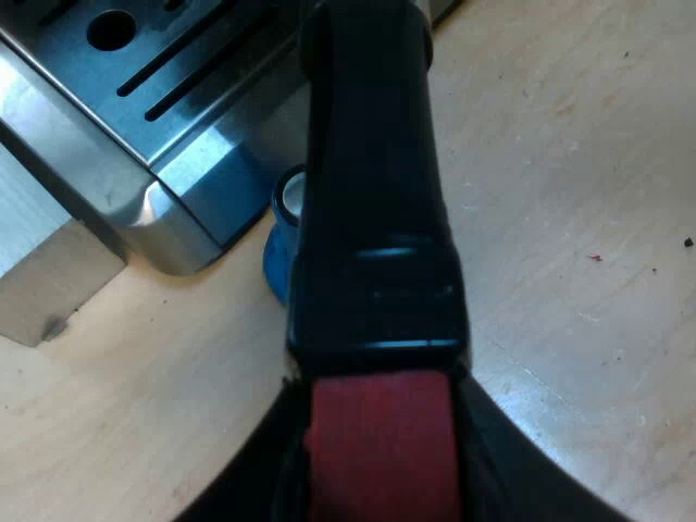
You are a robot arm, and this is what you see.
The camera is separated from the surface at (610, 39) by 30.9 cm.
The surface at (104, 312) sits 27.6 cm from the camera.
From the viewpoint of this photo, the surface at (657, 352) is 26.0 cm away.
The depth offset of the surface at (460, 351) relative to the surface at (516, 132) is -20.5 cm.
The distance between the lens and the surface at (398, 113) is 10.9 cm.
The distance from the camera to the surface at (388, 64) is 11.4 cm.
